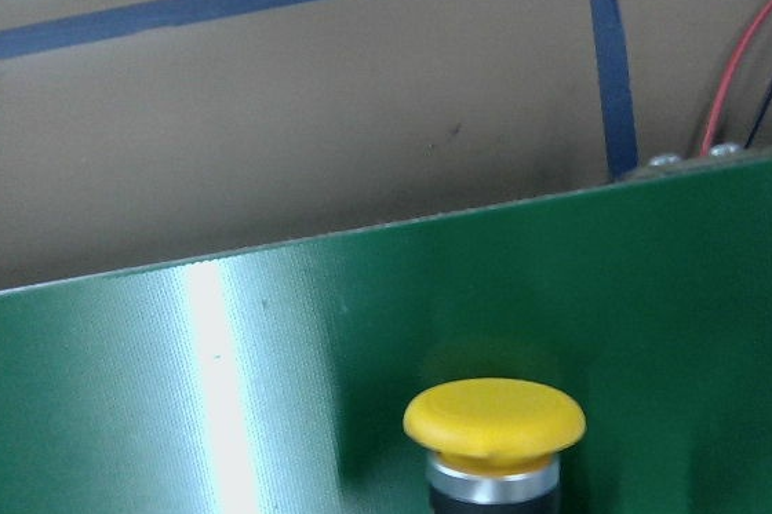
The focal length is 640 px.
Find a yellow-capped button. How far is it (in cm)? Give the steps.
Pixel: (495, 427)
Endpoints: (404, 427), (585, 427)
Apparent size = 585 − 404 = 181 px
Real size ≈ 4.2 cm
Depth = focal length × real size ÷ apparent size = 640 × 4.2 ÷ 181 = 14.9 cm
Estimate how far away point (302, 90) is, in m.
0.225
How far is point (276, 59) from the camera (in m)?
0.225
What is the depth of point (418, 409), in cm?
15.1
